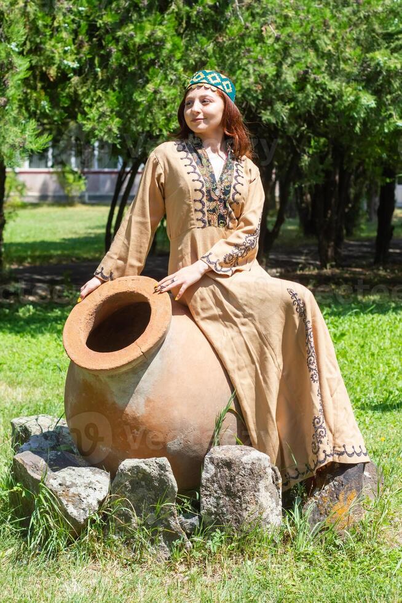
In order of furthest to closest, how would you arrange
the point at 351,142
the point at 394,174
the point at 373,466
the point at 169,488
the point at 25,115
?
the point at 394,174 → the point at 351,142 → the point at 25,115 → the point at 373,466 → the point at 169,488

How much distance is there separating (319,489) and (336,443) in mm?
271

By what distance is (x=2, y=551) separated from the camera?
21.2 feet

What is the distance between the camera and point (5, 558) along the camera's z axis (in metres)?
6.41

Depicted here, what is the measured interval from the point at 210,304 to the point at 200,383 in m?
0.48

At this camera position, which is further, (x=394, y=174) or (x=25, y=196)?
(x=25, y=196)

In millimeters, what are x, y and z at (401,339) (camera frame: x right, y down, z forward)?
(1972, 373, 15019)

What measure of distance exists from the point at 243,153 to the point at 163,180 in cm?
51

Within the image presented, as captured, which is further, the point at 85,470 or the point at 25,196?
the point at 25,196

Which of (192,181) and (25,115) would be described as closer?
(192,181)

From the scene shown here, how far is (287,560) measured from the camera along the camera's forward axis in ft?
20.8

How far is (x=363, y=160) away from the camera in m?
25.7

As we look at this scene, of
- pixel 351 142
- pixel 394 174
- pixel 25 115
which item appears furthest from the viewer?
pixel 394 174

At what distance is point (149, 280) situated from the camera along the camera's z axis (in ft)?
22.6

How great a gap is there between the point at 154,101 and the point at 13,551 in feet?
28.4

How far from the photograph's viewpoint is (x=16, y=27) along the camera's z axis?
14015 mm

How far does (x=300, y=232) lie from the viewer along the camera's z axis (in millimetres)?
42253

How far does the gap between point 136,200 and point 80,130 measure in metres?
10.7

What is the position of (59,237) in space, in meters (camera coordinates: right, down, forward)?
(-3.73, -1.68, 40.12)

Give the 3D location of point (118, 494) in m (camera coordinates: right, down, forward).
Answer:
(-0.35, 0.81, 6.43)

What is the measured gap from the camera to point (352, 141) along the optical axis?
21173mm

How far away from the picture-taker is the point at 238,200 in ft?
23.4

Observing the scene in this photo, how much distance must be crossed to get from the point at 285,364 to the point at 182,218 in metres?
0.85
